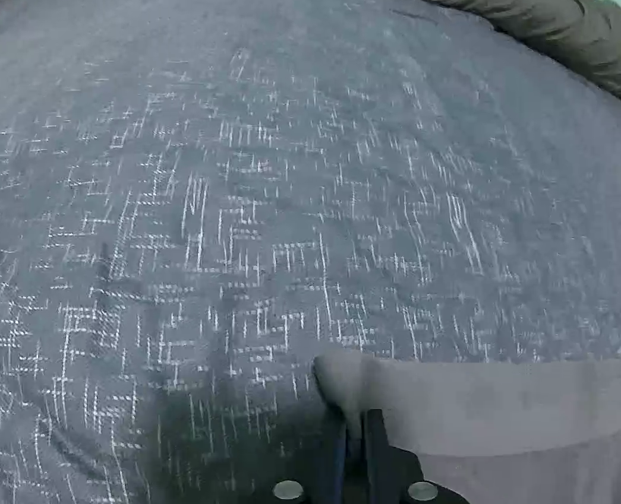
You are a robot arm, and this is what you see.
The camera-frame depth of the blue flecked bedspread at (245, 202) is 0.17 m.
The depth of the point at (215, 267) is 0.14 m.
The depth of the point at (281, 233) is 0.16 m.
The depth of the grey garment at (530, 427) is 0.13 m.
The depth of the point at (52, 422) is 0.09 m.
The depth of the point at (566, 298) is 0.19 m.
